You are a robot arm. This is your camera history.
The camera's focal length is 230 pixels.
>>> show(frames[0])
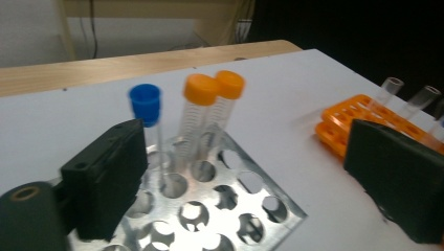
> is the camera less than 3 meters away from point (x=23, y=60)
Yes.
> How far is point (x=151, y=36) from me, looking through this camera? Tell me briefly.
Roughly 2.02 meters from the viewpoint.
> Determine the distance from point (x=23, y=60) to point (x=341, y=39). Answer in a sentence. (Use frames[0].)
The distance is about 1.89 meters.
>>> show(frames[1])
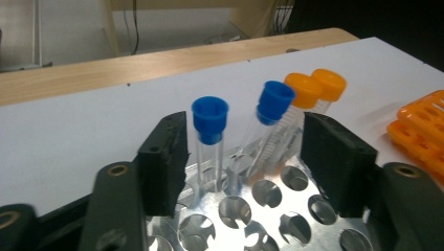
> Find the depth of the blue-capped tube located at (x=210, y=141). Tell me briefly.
Approximately 0.09 meters.
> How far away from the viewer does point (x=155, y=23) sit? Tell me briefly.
Somewhere near 2.00 meters.
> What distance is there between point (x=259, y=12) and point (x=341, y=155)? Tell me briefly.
Roughly 2.01 meters in a straight line.
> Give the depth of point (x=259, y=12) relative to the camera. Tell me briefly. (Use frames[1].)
About 1.84 meters.
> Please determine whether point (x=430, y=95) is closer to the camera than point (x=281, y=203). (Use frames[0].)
No.
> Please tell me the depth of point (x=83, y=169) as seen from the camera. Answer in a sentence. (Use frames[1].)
It's roughly 0.21 meters from the lens.
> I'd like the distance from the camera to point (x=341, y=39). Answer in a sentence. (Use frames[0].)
Point (x=341, y=39) sits about 1.16 meters away.
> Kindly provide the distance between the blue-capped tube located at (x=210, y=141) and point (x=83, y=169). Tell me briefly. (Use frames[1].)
approx 0.17 meters
